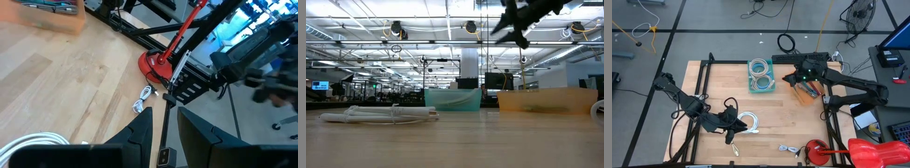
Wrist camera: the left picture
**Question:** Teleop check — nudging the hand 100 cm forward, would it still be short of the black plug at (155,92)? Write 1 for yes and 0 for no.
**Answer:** 0

